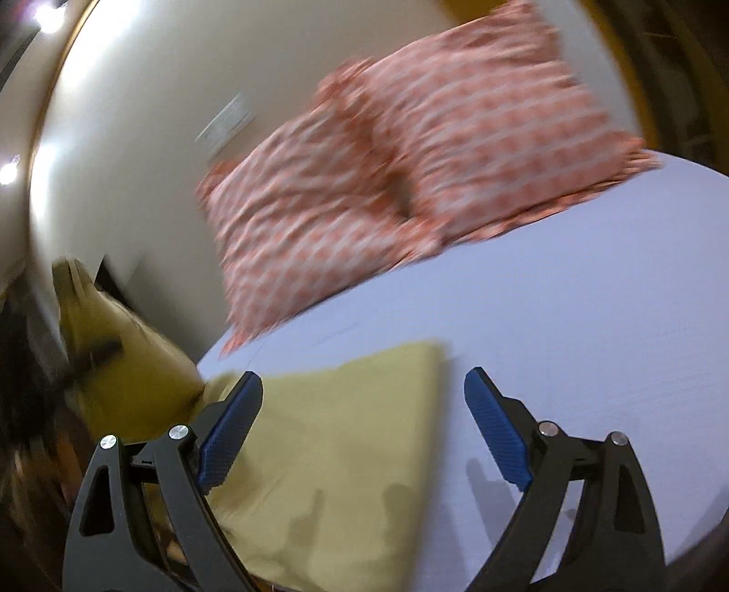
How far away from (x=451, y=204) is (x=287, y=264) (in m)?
0.34

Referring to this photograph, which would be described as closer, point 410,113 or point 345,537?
point 345,537

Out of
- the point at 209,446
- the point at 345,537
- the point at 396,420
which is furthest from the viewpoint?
the point at 396,420

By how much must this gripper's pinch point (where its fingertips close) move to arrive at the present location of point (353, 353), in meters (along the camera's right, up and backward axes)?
(-0.015, -0.032, -0.214)

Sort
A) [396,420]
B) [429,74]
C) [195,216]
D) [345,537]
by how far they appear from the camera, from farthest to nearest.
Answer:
1. [195,216]
2. [429,74]
3. [396,420]
4. [345,537]

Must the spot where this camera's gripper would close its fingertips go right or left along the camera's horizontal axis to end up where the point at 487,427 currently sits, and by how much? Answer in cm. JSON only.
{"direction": "right", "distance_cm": 4.5}

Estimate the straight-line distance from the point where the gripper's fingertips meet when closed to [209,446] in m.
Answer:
0.08

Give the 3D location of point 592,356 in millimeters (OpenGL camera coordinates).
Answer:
(162, -43, -150)

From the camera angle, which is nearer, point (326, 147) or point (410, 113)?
point (410, 113)

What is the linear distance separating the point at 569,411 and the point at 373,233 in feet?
1.53

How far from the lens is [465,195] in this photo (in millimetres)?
409

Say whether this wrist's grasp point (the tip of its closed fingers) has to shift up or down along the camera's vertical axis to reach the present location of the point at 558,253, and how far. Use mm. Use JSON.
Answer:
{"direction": "up", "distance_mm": 86}

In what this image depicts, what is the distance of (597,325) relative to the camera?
16.5 centimetres

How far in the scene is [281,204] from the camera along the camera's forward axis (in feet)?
1.85

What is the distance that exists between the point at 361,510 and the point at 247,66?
2.876 ft

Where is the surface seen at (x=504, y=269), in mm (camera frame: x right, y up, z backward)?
(169, 33, -311)

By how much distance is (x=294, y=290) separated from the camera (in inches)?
22.30

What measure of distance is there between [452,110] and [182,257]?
2.943ft

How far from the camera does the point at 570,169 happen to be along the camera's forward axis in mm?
316

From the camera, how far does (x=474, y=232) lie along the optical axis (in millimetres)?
427

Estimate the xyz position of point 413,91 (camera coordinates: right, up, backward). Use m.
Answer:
(0.083, 0.352, -0.387)

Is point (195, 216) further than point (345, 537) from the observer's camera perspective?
Yes

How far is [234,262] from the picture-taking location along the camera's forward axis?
620mm

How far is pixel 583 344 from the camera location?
16.3cm

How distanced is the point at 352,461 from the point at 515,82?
1.845ft

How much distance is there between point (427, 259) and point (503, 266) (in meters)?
0.17

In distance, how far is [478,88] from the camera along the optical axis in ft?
1.13
